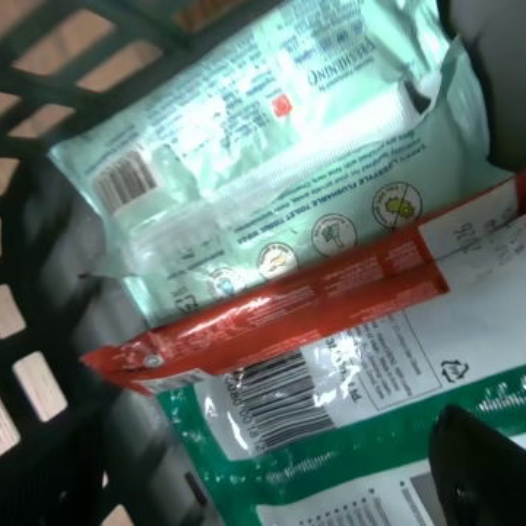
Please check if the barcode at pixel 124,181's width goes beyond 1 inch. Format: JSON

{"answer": false}

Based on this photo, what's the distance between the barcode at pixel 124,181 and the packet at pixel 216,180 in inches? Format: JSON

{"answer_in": 1.2}

